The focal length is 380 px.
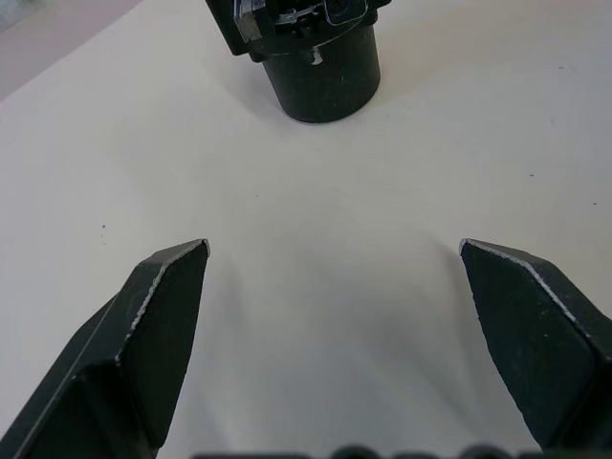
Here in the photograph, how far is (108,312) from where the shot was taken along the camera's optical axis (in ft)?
0.215

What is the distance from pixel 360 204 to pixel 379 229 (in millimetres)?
15

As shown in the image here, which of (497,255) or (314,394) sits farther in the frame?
(314,394)

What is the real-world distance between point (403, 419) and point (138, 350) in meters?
0.076

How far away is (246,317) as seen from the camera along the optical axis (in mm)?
131

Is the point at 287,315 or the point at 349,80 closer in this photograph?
the point at 287,315

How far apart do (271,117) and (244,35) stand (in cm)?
5.1

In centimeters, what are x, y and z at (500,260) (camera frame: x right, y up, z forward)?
(4.3, -0.7, 8.3)

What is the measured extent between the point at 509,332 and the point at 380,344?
0.044 metres

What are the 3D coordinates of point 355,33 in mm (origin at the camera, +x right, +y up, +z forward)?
(20, 78, 151)

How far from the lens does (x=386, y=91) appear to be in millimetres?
178

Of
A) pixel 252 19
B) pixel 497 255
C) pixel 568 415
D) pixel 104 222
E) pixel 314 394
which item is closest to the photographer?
pixel 568 415

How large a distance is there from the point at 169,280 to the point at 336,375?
2.50 inches

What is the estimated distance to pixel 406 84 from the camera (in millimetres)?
177

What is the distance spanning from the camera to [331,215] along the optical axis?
0.148 m

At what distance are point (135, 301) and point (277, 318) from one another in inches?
2.67

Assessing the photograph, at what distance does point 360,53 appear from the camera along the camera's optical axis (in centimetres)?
15.9

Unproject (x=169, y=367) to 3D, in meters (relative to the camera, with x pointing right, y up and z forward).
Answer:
(-0.026, -0.027, 0.073)

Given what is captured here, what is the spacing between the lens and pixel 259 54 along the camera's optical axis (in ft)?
0.515

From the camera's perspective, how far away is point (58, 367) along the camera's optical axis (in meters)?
0.058

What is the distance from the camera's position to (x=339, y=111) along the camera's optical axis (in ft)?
0.575

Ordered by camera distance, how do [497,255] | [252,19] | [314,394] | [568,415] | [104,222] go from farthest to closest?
1. [104,222]
2. [252,19]
3. [314,394]
4. [497,255]
5. [568,415]
